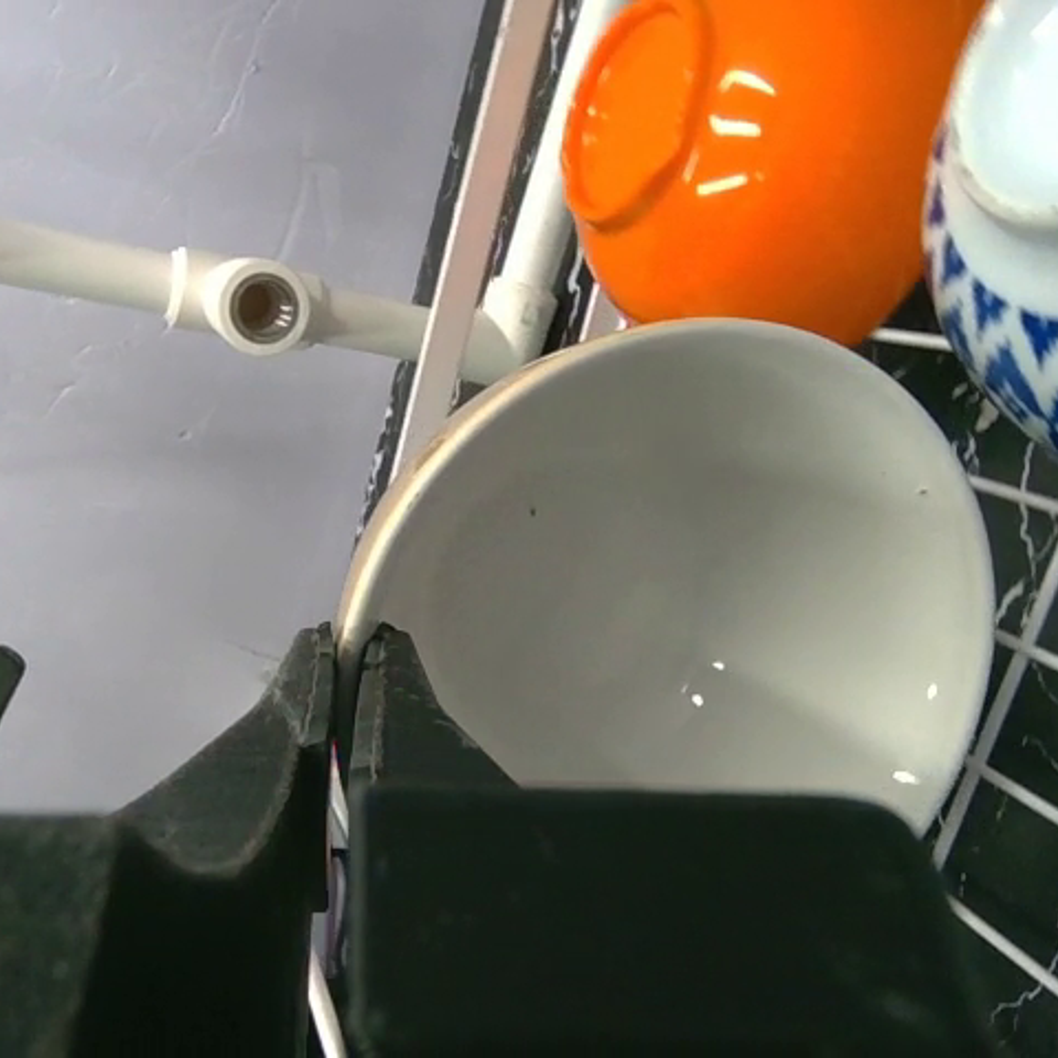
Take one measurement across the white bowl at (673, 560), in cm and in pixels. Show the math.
True size ≈ 10.3 cm
Edges: (374, 522), (993, 594)
Size in the image = √((993 - 374)² + (594 - 522)²) = 623 px
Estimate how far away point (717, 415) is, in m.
0.159
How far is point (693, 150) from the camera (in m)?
0.212
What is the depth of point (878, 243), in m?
0.207
